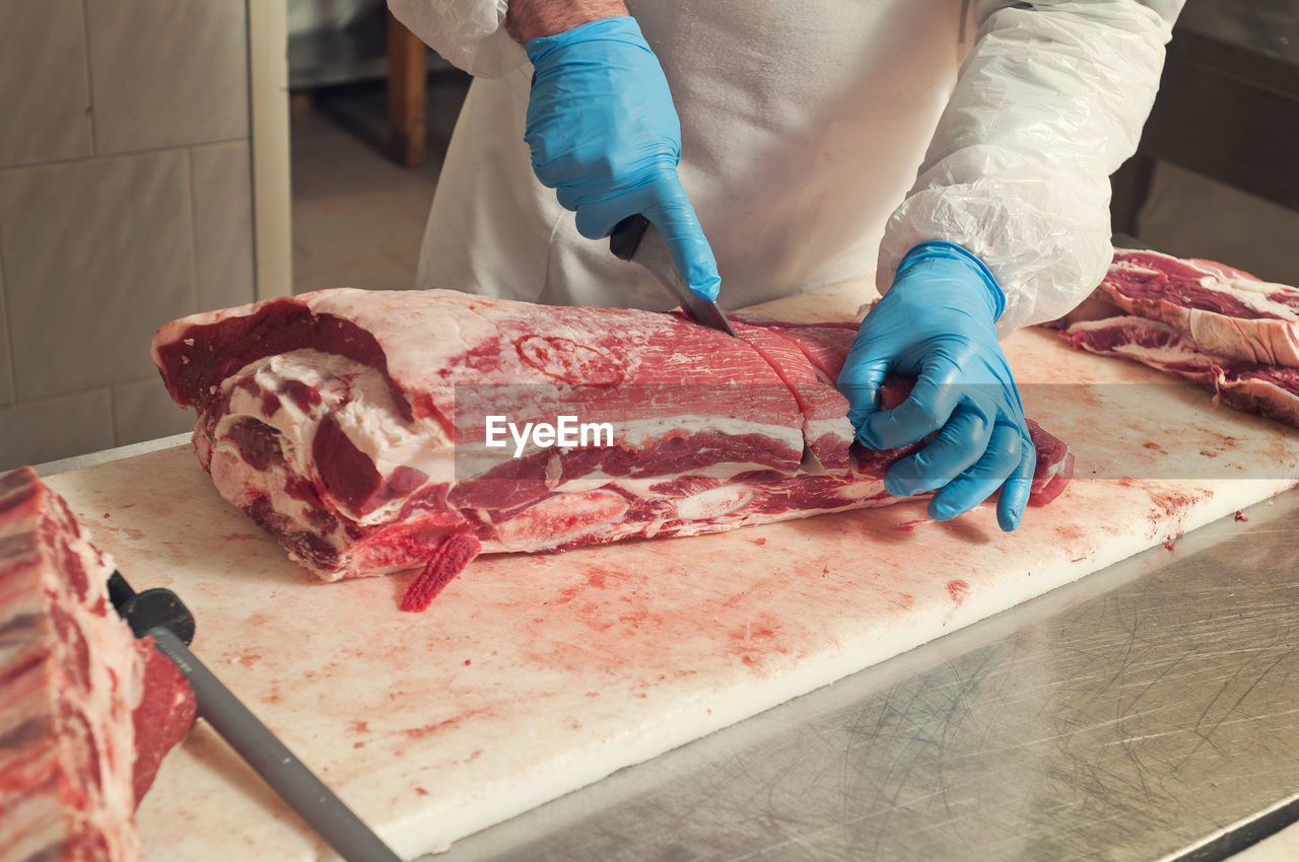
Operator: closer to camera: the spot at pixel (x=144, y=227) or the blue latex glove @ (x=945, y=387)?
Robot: The blue latex glove @ (x=945, y=387)
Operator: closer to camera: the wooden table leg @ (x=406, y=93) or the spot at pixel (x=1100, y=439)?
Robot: The spot at pixel (x=1100, y=439)
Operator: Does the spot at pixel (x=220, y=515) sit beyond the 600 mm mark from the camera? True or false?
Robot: True
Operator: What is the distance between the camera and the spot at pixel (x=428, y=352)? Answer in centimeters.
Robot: 86.4 cm
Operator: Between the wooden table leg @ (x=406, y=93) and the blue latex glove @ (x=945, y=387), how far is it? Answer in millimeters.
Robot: 1878 mm
